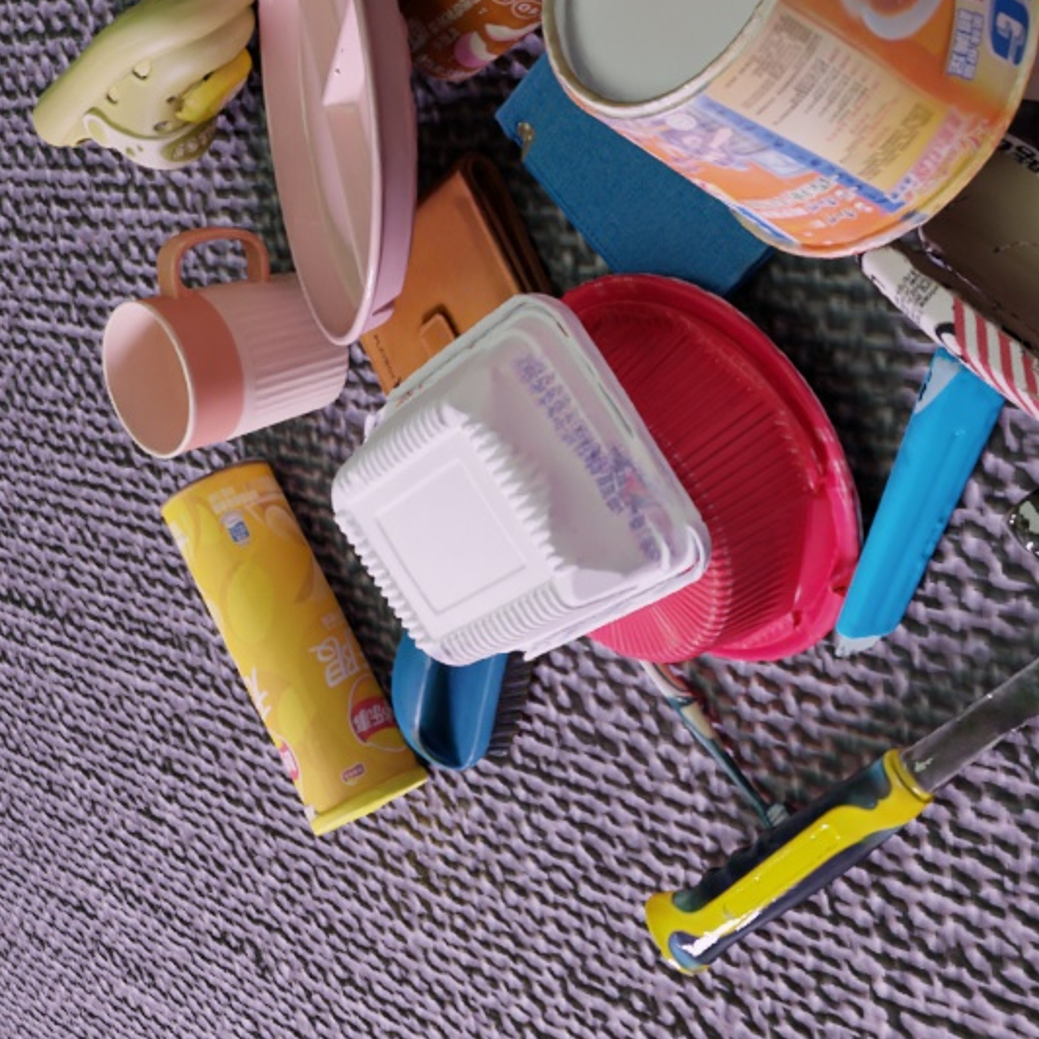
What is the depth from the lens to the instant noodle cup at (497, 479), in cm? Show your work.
Edges: (437, 353), (611, 624)
Real span across the view ≈ 13.7 cm
Span in the image = √((611 − 437)² + (624 − 353)²) = 322 px
Focal length ≈ 1790 px
Depth = focal length × real span ÷ span in the image = 1790 × 13.7 ÷ 322 = 76.2 cm
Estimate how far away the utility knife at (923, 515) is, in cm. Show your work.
Edges: (961, 362), (846, 654)
Real span across the view ≈ 12.9 cm
Span in the image = √((961 − 846)² + (654 − 362)²) = 314 px
Depth = focal length × real span ÷ span in the image = 1790 × 12.9 ÷ 314 = 73.5 cm
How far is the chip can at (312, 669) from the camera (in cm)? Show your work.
Edges: (207, 474), (376, 810)
Real span across the view ≈ 21.8 cm
Span in the image = √((376 − 207)² + (810 − 474)²) = 376 px
Depth = focal length × real span ÷ span in the image = 1790 × 21.8 ÷ 376 = 103.8 cm
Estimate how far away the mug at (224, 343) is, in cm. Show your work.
Edges: (122, 423), (346, 347)
Real span across the view ≈ 12.7 cm
Span in the image = √((346 − 122)² + (423 − 347)²) = 237 px
Depth = focal length × real span ÷ span in the image = 1790 × 12.7 ÷ 237 = 95.9 cm
